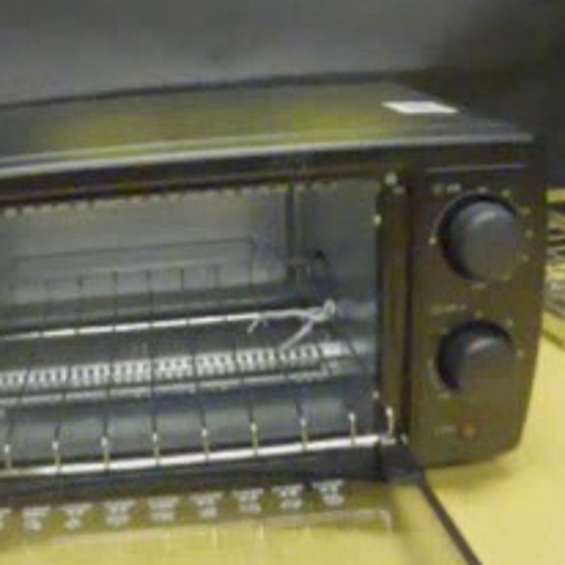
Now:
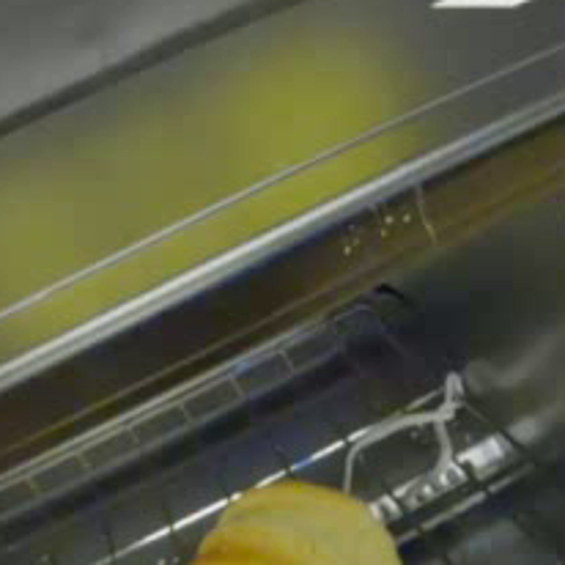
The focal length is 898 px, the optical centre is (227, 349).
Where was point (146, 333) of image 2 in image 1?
[187, 165]
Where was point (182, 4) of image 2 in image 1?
[287, 57]
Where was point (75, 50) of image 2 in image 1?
[204, 63]
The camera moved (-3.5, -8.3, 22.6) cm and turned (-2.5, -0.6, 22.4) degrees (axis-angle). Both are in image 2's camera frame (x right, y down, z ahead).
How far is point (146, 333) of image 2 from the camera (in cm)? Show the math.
In image 1: (187, 165)
Lens distortion: too large to triangulate
Depth by eye ≈ 11.6 cm
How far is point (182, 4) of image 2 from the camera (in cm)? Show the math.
In image 1: (287, 57)
Lens distortion: too large to triangulate
Depth by eye ≈ 50.9 cm
